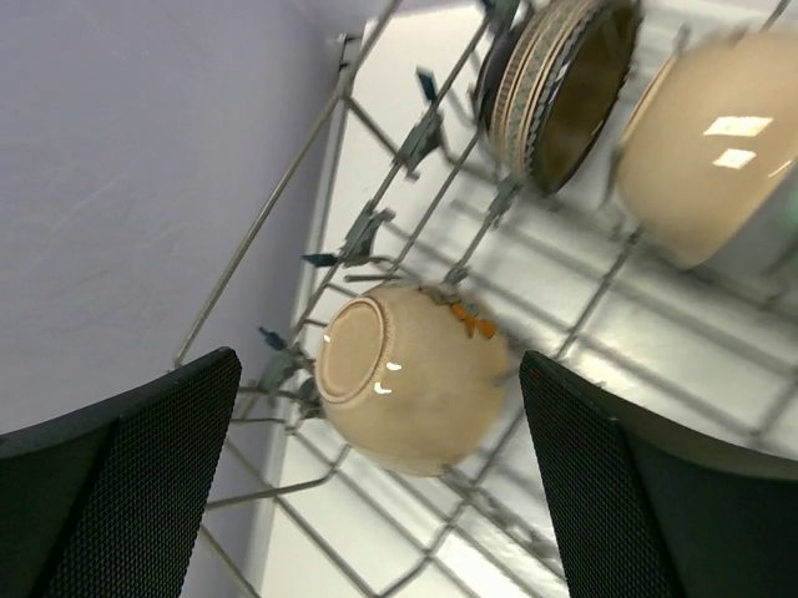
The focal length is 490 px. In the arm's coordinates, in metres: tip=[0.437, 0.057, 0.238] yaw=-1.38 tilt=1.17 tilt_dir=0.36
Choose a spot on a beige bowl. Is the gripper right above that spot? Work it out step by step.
Beige bowl: pixel (418, 380)
Where the gripper would land: (460, 387)
Gap right in the picture ≈ -0.019 m
Gap up in the picture ≈ 0.003 m
Picture right, in the arm's axes = (cos(yaw), sin(yaw)) = (cos(-1.38), sin(-1.38)) = (0.190, -0.982)
Picture up, in the arm's axes = (-sin(yaw), cos(yaw)) = (0.982, 0.190)
Move = gap right × picture right + gap up × picture up = -0.019 × (0.190, -0.982) + 0.003 × (0.982, 0.190) = (-0.001, 0.019) m
New position = tip + move = (0.437, 0.057) + (-0.001, 0.019) = (0.436, 0.076) m
Length of the move = √((-0.001)² + 0.019²) = 0.019 m
Lined up (within 0.02 m)? 0.019 < 0.02, so yes
